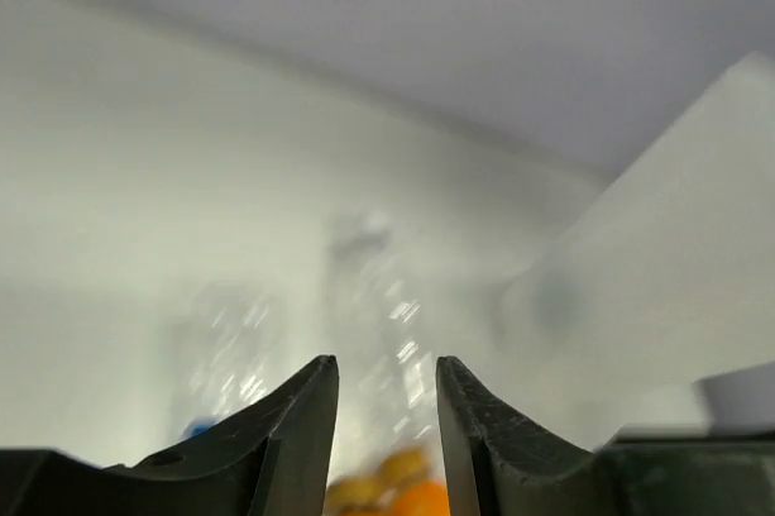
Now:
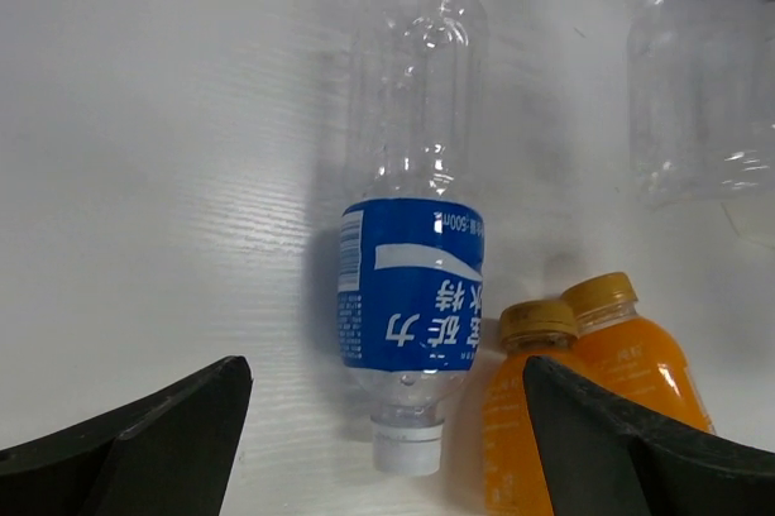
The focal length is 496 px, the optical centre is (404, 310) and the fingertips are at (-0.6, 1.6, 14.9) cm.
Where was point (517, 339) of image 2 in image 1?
[337, 507]
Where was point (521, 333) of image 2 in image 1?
[334, 505]
